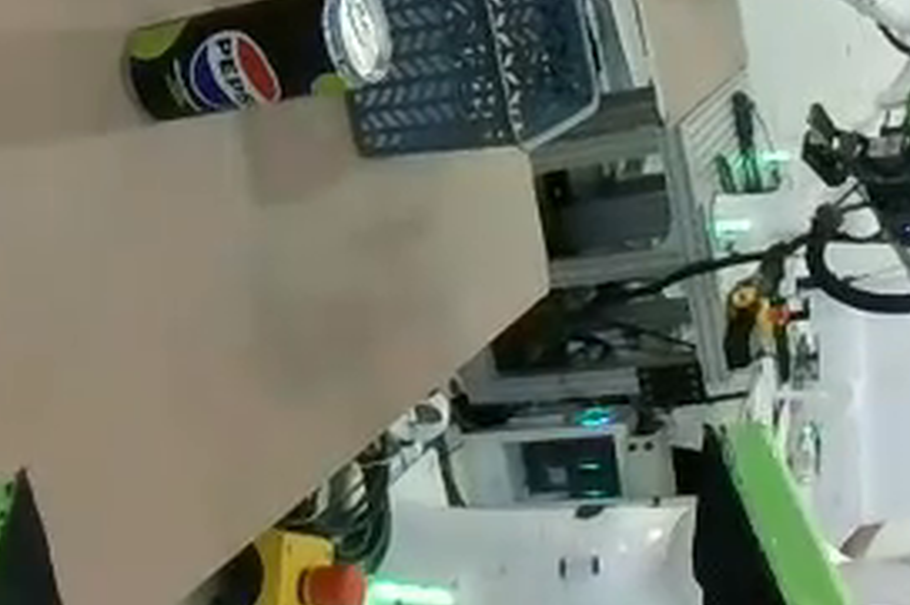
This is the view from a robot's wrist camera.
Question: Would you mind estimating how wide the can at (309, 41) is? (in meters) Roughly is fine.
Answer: 0.05 m

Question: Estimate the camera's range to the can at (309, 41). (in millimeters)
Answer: 606 mm

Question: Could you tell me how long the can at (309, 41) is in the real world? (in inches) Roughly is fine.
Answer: 6 in

